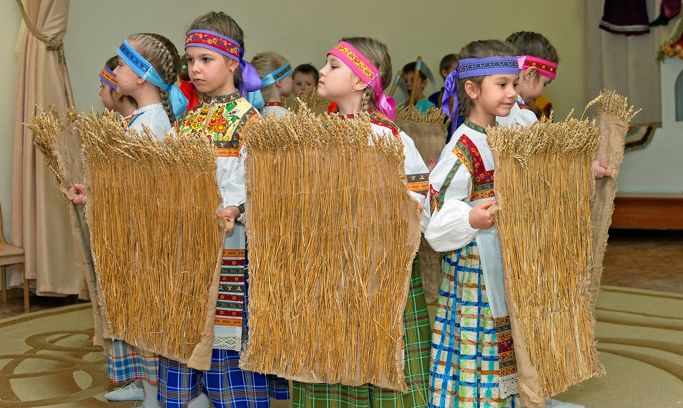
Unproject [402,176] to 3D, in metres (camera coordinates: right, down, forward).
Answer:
(0.16, -0.07, 2.18)

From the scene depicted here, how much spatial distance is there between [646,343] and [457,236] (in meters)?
2.00

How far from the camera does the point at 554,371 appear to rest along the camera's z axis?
2.34 m

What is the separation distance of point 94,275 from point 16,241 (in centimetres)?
257

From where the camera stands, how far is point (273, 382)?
265cm

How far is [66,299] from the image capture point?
516 centimetres

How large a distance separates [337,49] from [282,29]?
4252mm

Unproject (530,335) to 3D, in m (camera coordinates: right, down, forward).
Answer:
(0.53, 0.37, 2.28)

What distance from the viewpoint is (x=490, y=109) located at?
8.16 feet

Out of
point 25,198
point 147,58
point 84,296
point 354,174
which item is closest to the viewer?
point 354,174

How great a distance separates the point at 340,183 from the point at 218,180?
0.54 meters

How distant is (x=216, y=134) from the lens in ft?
8.68

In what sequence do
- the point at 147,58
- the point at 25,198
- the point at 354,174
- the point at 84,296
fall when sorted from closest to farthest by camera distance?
the point at 354,174 → the point at 147,58 → the point at 84,296 → the point at 25,198

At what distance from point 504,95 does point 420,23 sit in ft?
17.6

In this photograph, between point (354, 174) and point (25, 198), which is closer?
point (354, 174)

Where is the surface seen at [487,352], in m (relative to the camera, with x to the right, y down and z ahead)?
(0.43, 0.43, 2.38)

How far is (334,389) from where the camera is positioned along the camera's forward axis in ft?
8.07

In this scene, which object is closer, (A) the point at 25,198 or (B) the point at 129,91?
(B) the point at 129,91

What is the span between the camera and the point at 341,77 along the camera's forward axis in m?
2.52

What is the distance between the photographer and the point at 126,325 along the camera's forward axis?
262 centimetres

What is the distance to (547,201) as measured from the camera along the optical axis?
2.34 m

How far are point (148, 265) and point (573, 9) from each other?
6.87 meters

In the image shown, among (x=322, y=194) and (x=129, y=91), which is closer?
(x=322, y=194)
